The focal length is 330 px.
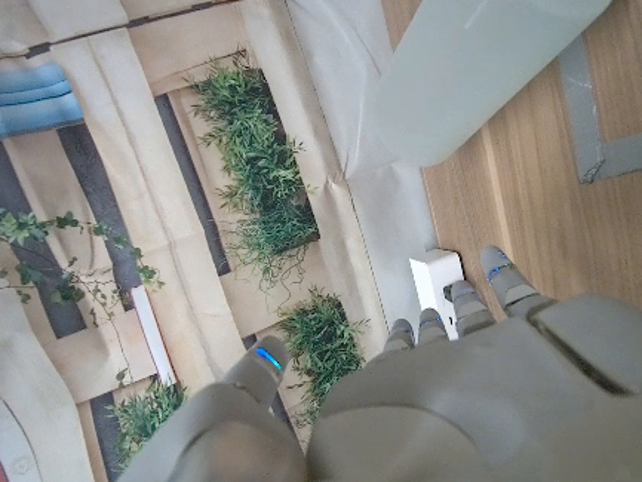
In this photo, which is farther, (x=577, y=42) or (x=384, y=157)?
(x=384, y=157)

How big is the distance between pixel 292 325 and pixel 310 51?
32.5cm

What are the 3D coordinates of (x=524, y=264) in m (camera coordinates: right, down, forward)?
(0.177, 0.019, 0.260)

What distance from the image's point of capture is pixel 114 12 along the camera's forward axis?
0.440m

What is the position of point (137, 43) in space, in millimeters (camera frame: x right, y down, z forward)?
(-205, -207, 441)

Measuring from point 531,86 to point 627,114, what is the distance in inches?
2.89

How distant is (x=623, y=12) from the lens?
0.139m

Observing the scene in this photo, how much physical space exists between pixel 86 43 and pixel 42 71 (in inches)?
2.22

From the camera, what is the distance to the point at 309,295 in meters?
0.439

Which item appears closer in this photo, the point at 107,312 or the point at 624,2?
the point at 624,2

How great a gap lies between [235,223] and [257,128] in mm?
111

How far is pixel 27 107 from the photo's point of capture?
442mm

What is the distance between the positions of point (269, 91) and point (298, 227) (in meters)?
0.158

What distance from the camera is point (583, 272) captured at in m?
0.196

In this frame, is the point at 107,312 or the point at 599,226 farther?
the point at 107,312

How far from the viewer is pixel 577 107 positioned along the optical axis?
6.89 inches

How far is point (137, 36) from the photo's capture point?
441 millimetres

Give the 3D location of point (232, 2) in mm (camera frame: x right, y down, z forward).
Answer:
(-102, -265, 445)

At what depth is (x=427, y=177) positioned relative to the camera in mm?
427

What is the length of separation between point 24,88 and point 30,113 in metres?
0.026

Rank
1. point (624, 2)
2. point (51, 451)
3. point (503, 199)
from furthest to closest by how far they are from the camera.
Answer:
1. point (51, 451)
2. point (503, 199)
3. point (624, 2)

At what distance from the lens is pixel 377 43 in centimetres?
43.9

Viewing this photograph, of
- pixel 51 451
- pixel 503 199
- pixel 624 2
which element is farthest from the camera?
pixel 51 451
